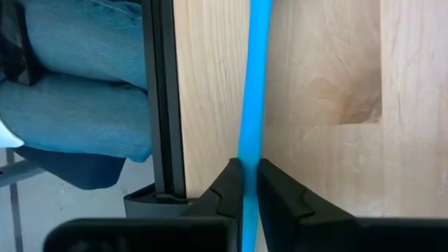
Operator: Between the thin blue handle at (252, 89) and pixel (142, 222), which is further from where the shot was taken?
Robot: The thin blue handle at (252, 89) is more distant.
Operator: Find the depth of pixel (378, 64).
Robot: Looks like 82 mm.
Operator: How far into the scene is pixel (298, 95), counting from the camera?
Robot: The camera is 92 mm from pixel (298, 95).
